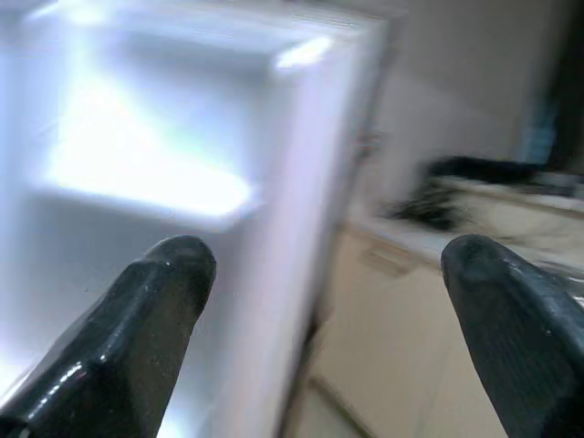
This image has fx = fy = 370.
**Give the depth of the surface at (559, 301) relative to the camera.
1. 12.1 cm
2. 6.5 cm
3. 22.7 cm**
2.

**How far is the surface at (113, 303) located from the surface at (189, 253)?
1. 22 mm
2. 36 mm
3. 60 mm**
1.

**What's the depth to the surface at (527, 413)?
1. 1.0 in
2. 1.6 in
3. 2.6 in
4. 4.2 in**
3.

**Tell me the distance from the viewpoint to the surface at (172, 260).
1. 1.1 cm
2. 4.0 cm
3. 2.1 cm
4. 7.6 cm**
4.

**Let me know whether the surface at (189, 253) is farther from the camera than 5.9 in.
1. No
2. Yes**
1.

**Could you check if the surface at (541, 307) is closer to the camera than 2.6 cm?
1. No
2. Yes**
1.

